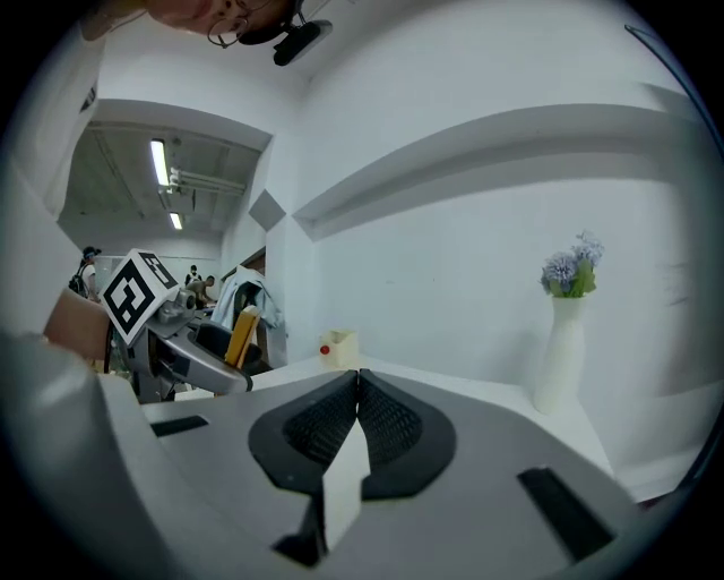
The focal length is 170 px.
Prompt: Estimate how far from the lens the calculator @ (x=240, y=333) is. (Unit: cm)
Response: Around 14.8 centimeters.

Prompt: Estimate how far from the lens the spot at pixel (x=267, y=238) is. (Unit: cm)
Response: Around 116.5 centimeters.

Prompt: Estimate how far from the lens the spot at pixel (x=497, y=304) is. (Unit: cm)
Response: Around 43.8 centimeters.

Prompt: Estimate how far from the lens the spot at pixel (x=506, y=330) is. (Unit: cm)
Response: Around 41.7 centimeters.

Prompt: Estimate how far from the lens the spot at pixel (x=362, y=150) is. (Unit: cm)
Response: Around 57.2 centimeters.

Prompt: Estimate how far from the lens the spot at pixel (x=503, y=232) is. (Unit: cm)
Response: Around 41.8 centimeters.

